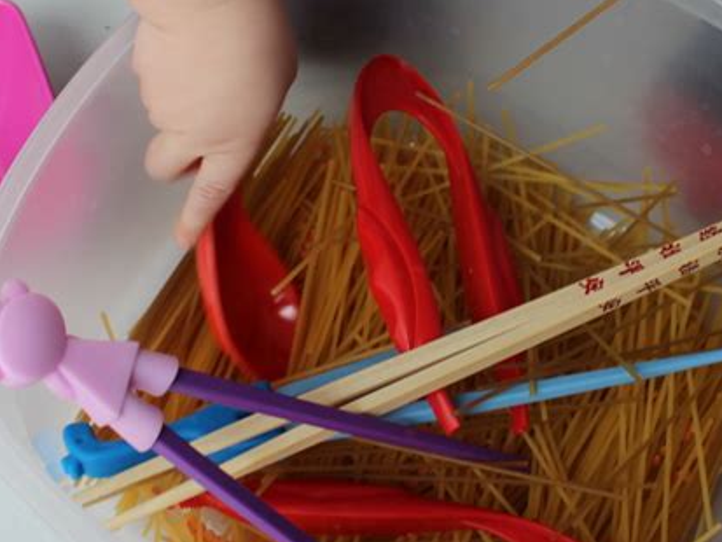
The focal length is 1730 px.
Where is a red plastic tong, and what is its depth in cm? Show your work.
Location: (399, 242)
Opposite edges: (378, 56), (514, 430)
Apparent size = √((514 - 378)² + (430 - 56)²) = 398 px
Physical size ≈ 14.5 cm
Depth = focal length × physical size / apparent size = 1730 × 14.5 / 398 = 63.0 cm
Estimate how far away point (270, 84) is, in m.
0.595
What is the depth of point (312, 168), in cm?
69.3
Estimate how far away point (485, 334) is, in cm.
55.3
